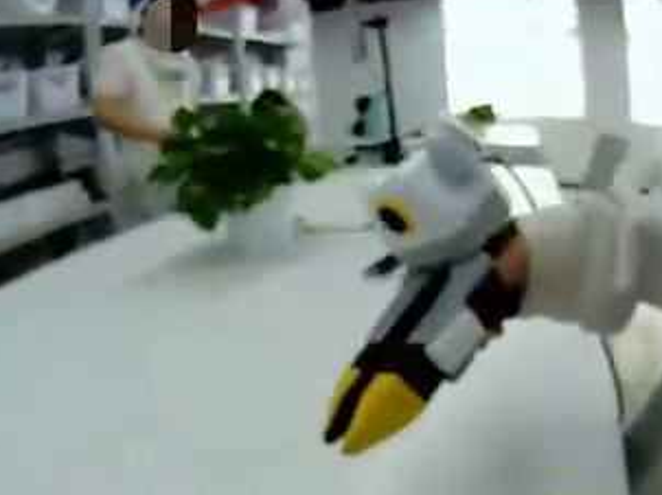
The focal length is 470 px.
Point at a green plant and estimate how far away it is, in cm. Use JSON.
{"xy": [226, 154], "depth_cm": 79.0}
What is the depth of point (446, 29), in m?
4.365
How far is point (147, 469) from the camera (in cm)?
36.2
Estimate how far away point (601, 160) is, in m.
1.045
